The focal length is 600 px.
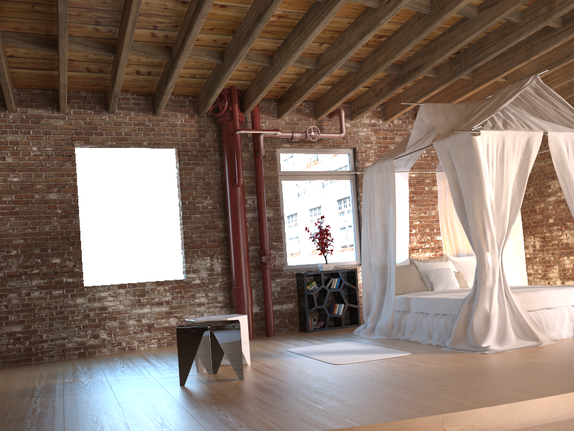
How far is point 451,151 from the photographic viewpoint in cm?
601

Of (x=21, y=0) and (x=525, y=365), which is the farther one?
(x=21, y=0)

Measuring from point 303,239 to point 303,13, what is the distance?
11.5ft

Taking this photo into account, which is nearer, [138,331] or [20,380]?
[20,380]

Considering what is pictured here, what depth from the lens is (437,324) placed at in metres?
6.20

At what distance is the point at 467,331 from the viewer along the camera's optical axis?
564 cm

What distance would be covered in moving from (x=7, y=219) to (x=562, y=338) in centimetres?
646

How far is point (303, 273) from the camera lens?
8.42m

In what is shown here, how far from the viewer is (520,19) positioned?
6.61 metres

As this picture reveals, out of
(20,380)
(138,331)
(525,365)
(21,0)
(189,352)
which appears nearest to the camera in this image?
(525,365)

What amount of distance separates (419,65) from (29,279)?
5.45 meters

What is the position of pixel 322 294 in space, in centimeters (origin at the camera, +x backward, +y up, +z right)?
(-864, -115, 52)

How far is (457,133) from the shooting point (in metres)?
5.91

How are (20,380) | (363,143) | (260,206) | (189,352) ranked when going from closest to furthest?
(189,352) → (20,380) → (260,206) → (363,143)

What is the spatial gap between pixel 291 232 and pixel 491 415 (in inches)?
219

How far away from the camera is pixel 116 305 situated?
7788 millimetres

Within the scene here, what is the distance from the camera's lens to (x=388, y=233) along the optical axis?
23.6ft

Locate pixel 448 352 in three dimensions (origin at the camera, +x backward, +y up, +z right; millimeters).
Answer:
(-5579, -1304, 1545)

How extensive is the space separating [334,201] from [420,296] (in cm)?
270

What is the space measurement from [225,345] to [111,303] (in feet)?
10.8

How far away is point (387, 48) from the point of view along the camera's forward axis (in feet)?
23.1

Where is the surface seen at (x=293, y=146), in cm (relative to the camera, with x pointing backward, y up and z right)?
(-888, 100, 10)
